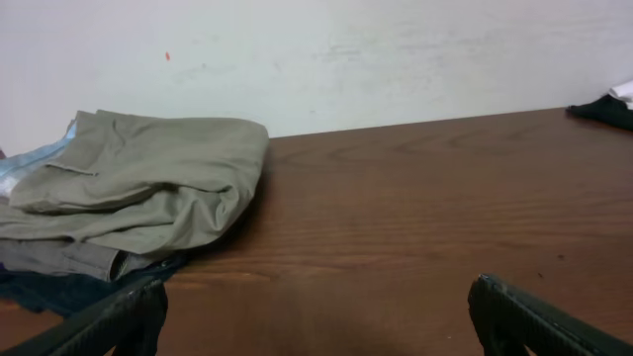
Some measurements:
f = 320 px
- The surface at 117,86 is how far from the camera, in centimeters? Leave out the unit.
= 55.4
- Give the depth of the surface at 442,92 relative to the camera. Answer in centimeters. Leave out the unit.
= 60.3
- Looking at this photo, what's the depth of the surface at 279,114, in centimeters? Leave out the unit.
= 60.1
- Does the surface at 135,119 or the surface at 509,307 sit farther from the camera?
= surface at 135,119
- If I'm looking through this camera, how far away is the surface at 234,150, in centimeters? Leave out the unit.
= 38.2
